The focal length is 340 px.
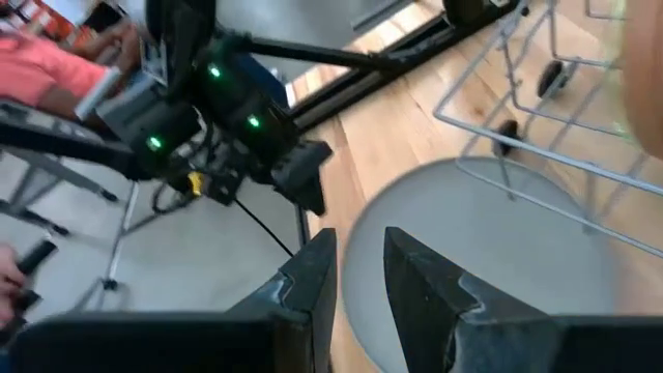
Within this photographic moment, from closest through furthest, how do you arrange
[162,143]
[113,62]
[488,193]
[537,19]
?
[162,143] < [488,193] < [537,19] < [113,62]

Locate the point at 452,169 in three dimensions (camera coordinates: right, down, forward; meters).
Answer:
(0.159, -0.020, 0.424)

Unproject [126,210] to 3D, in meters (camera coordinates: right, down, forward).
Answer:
(-1.386, 0.178, 2.318)

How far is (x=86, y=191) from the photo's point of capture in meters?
2.82

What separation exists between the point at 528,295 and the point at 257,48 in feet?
1.48

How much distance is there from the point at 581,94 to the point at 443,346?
44.6 cm

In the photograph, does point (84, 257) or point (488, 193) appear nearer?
point (488, 193)

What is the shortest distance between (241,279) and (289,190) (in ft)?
4.09

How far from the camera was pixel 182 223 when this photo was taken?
6.200 feet

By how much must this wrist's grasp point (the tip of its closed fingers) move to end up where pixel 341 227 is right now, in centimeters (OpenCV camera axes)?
(1.1, 4.1, 36.8)

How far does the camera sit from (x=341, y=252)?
454 mm

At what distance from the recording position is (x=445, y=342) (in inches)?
2.58

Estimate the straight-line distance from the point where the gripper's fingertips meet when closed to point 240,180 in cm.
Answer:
24.6

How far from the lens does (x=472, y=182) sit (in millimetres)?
403

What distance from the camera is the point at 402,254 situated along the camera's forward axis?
87 millimetres

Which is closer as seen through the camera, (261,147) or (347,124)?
(261,147)

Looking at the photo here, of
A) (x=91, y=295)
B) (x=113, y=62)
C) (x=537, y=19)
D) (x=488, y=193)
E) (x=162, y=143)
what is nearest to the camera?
(x=162, y=143)

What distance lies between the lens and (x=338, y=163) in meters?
0.55

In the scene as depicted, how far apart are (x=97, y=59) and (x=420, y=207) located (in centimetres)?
174.0

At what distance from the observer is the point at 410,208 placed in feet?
1.40

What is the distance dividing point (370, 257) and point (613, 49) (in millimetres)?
304

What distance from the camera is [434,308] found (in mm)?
70

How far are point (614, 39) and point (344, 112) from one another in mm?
414

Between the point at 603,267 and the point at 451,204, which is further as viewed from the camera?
the point at 451,204

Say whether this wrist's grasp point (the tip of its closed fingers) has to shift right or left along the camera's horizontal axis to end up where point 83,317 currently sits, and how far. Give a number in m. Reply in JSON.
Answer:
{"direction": "left", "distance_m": 0.036}

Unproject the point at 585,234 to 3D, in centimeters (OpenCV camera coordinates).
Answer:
(24.9, 4.7, 31.9)

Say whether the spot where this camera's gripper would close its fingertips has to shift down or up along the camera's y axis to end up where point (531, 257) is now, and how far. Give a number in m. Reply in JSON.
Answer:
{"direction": "down", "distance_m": 0.054}
